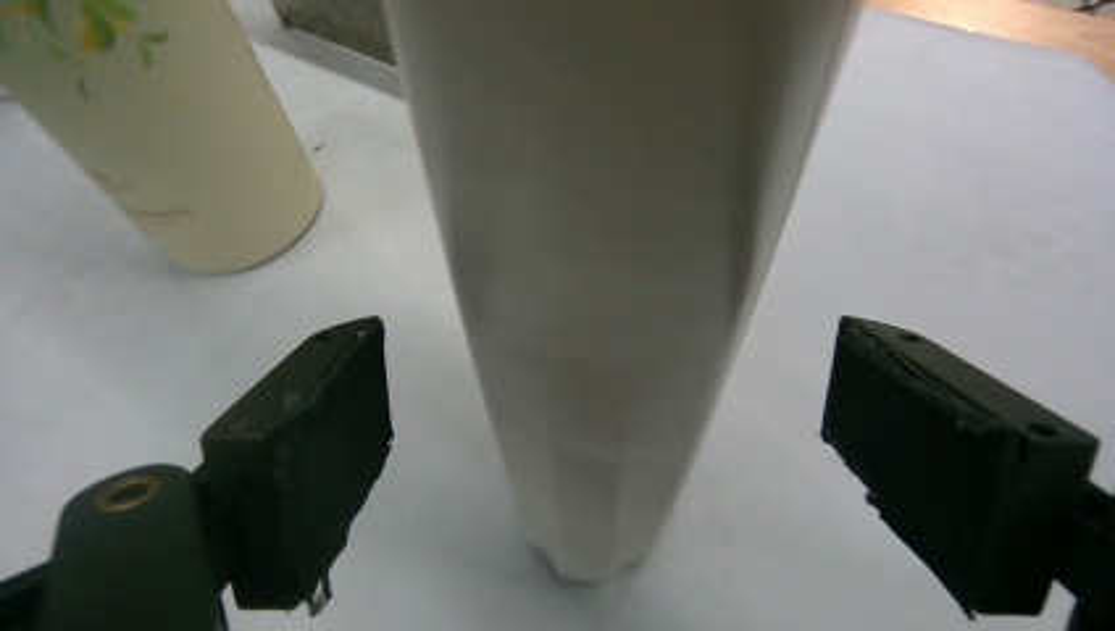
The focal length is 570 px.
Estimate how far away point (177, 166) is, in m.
0.209
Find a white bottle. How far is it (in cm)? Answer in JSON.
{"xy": [132, 74], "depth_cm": 18.1}
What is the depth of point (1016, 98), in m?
0.299
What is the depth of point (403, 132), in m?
0.308
